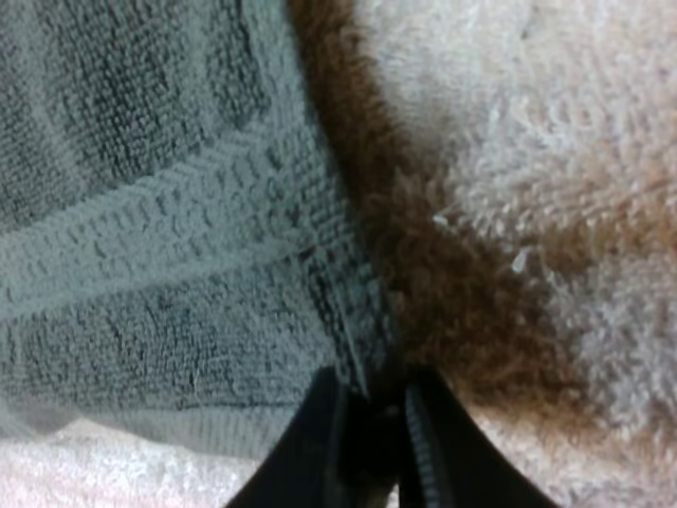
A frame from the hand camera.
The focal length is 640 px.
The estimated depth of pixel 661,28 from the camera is 8.9 cm.
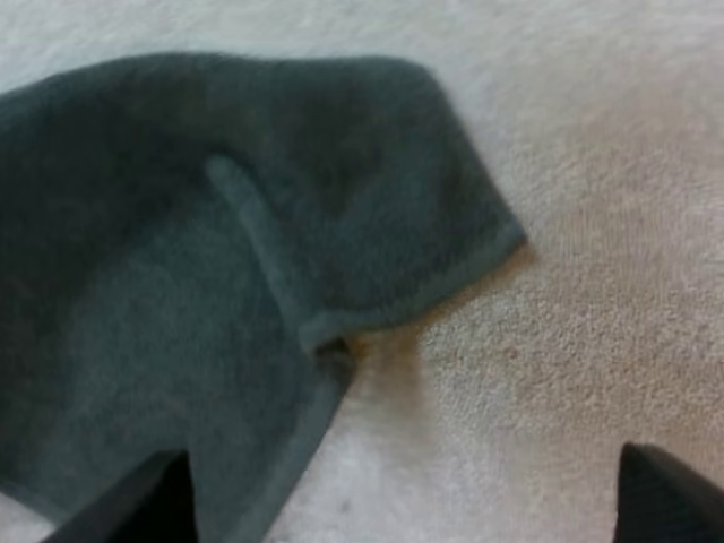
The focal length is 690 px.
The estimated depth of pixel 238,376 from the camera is 32.0 cm.
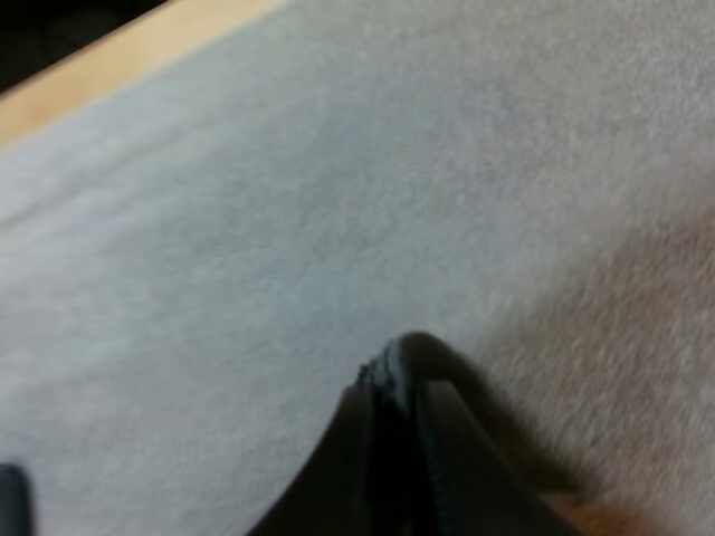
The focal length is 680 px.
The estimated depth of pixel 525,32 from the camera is 41.9 cm.
